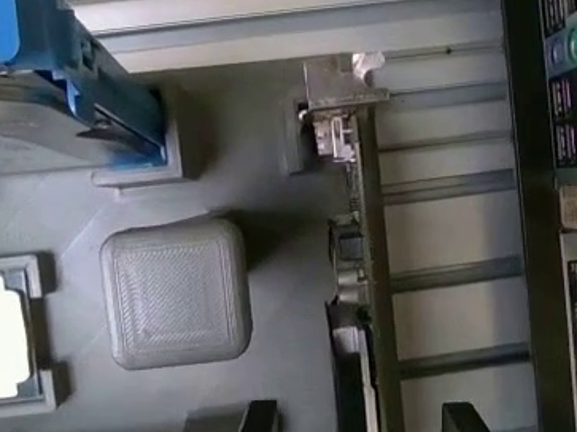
<question>What depth does the camera see the gpu near (x=367, y=266) at?
Options: 27 cm | 10 cm | 14 cm | 19 cm</question>
<answer>19 cm</answer>
<question>Depth to the surface at (x=393, y=326), please.
Options: 19 cm | 27 cm</question>
<answer>27 cm</answer>
<question>Judging from the image, how far is the surface at (x=51, y=258) from the gpu near (x=367, y=266)?
Options: 14 cm | 5 cm | 9 cm | 23 cm</question>
<answer>14 cm</answer>
<question>Any idea how far the surface at (x=191, y=386) is from the surface at (x=78, y=138)?
Options: 27 cm | 13 cm</question>
<answer>13 cm</answer>
